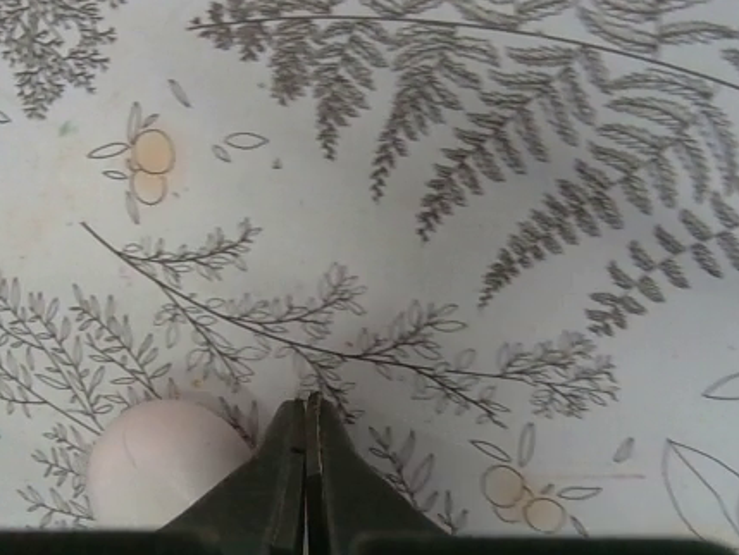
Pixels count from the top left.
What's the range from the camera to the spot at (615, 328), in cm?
13.6
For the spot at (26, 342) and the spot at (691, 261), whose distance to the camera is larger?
spot at (26, 342)
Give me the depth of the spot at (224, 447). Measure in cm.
14.5
